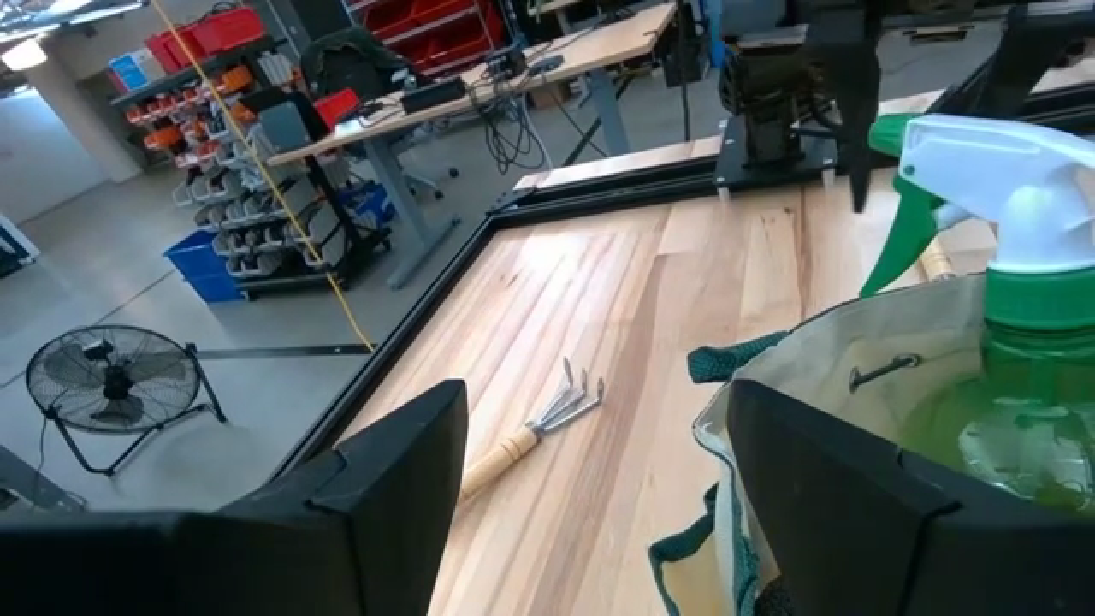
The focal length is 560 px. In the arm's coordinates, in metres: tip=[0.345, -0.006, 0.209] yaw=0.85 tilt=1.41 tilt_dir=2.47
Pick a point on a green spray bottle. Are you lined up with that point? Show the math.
Green spray bottle: at (1010, 344)
Where the gripper would land, going straight down: below the image
Offset right in the image ≈ 0.125 m
Offset up in the image ≈ 0.065 m
Image right, in the arm's axes = (cos(yaw), sin(yaw)) = (cos(0.85), sin(0.85)) = (0.660, 0.751)
Image up, in the arm's axes = (-sin(yaw), cos(yaw)) = (-0.751, 0.660)
Move = offset right × image right + offset up × image up = 0.125 × (0.660, 0.751) + 0.065 × (-0.751, 0.660) = (0.034, 0.137) m
New position = tip + move = (0.345, -0.006) + (0.034, 0.137) = (0.379, 0.131) m
Distance to move = √(0.034² + 0.137²) = 0.141 m
Lined up (within 0.02 m)? 0.141 ≥ 0.02, so no
